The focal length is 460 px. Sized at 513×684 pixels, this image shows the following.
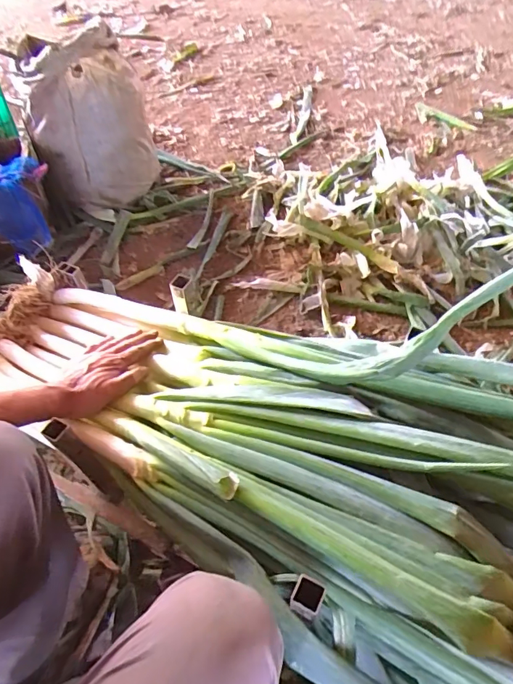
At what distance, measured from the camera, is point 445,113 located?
1.741m

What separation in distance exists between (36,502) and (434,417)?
454 millimetres

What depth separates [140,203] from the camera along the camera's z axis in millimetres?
1407

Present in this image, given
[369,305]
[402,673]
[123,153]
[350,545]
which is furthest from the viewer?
[123,153]

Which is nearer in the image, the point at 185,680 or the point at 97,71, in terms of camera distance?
the point at 185,680

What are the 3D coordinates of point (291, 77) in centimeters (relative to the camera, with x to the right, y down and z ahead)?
(14.8, -110.5, 192.5)

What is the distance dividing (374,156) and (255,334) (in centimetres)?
115.8

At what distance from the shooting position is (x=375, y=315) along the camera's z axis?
1.157 metres

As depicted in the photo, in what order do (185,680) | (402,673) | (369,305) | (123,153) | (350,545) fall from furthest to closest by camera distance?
(123,153)
(369,305)
(402,673)
(350,545)
(185,680)

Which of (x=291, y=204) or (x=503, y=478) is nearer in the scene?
(x=503, y=478)

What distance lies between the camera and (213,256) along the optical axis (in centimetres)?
130.2

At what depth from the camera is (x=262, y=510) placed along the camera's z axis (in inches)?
18.27

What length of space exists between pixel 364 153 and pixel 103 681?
159.4 centimetres

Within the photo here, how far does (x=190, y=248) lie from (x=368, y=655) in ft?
3.487

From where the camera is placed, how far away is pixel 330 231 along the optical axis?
129.0 centimetres

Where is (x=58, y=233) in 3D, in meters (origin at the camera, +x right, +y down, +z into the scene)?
(-0.604, -0.332, 1.406)

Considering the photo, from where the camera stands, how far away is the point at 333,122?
1.745 m

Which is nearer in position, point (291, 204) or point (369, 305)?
point (369, 305)

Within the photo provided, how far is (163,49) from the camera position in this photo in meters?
2.171

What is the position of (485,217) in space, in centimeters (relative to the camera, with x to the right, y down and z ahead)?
(67.5, -36.6, 135.9)

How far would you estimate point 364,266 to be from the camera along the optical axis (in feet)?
4.025

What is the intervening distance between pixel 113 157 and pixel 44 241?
1.106 feet

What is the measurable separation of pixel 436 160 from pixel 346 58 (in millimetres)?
856
